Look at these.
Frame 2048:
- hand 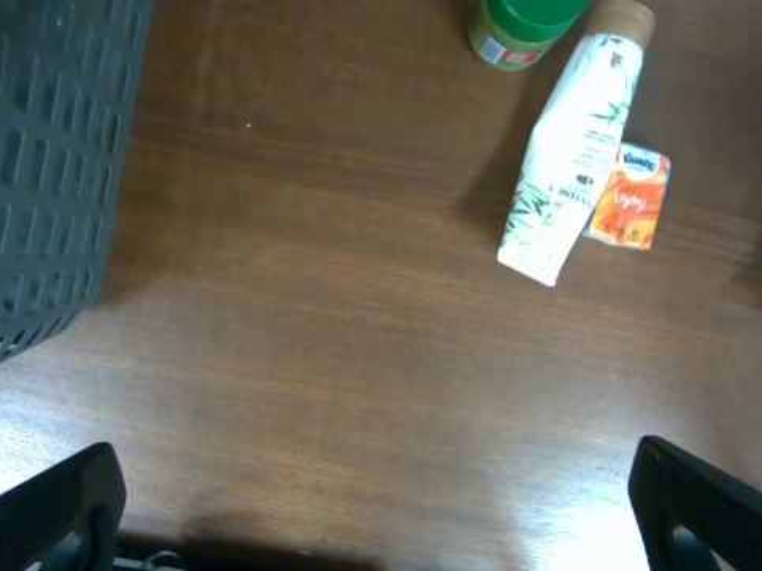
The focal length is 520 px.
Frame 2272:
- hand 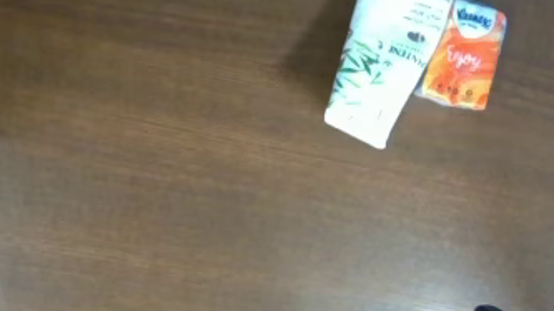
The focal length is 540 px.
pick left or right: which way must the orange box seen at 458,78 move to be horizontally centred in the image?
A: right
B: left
B

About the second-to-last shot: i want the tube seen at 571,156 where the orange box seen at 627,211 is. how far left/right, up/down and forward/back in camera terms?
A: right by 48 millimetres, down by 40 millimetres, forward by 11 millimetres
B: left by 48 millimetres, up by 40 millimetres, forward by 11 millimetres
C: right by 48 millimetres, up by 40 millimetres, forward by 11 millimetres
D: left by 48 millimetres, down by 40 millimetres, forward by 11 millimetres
A

